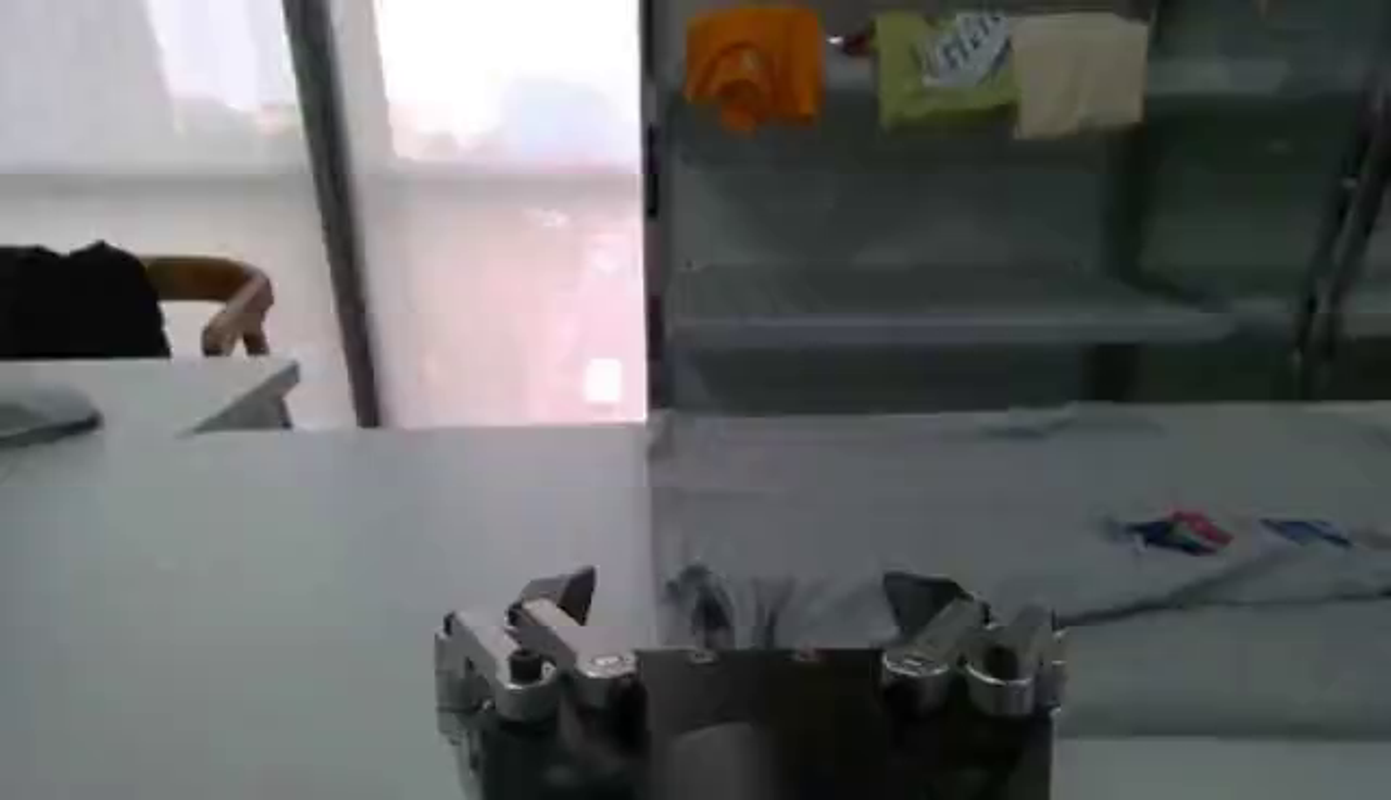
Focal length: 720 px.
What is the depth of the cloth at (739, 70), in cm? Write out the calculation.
Physical span ≈ 17.9 cm
Edge pixels: (687, 70), (822, 70)
Apparent span = 822 - 687 = 135 px
Depth = focal length * physical span / apparent span = 720 * 17.9 / 135 = 95.5 cm
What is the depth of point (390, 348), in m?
1.683
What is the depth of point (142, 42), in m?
1.445
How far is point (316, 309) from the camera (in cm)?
165.2
